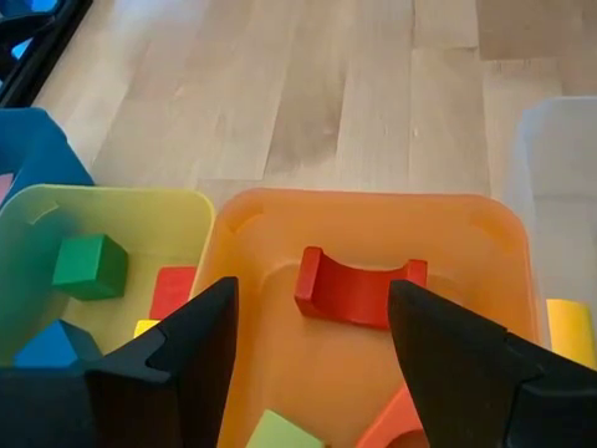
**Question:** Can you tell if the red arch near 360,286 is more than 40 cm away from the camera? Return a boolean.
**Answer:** false

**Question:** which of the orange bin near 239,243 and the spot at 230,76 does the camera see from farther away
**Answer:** the spot at 230,76

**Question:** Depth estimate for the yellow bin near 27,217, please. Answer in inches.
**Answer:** approx. 8.6 in

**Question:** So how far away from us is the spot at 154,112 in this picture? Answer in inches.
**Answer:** approx. 12.8 in

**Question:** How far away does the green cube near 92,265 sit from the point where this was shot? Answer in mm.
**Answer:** approx. 223 mm

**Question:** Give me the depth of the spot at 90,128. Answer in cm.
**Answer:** approx. 32.8 cm

